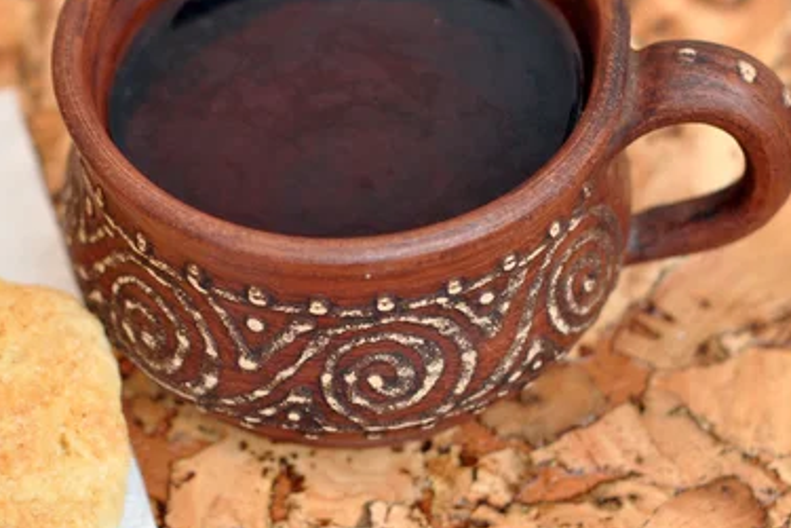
Query: Measure how far the cup rim at <346, 248> and the brown ceramic mug at <420, 279> are from each other.
Result: The distance is about 13 mm.
Query: Which is farther out, the spot at pixel <648, 442> or the brown ceramic mug at <420, 279>?
Result: I think the spot at pixel <648, 442>.
Query: What is the depth value of the cup rim at <346, 248>?
Result: Depth: 313 mm.
Query: Tell me the distance from the viewpoint to the spot at pixel <161, 516>.
Result: The spot at pixel <161, 516> sits about 363 mm away.
Query: Distance of the spot at pixel <401, 364> from the lens?
Result: Approximately 331 mm.
Query: how far away is the spot at pixel <648, 442> from the spot at pixel <401, 364>
Result: The distance is about 59 mm.
